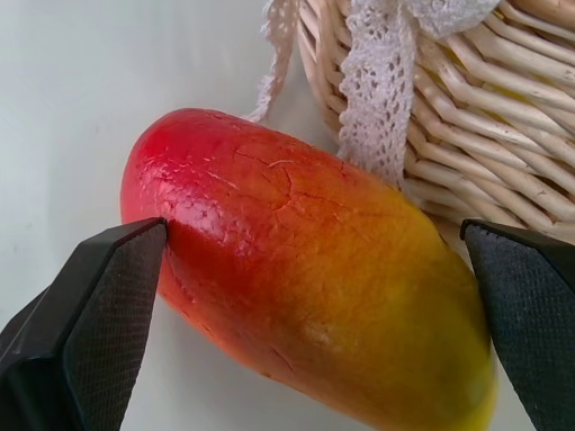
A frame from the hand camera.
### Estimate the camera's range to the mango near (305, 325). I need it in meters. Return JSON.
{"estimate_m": 0.084}

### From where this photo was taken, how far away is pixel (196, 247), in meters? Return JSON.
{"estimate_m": 0.095}

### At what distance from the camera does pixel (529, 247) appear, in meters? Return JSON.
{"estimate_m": 0.078}

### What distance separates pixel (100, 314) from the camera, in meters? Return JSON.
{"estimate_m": 0.068}

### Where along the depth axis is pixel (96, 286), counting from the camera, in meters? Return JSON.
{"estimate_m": 0.067}

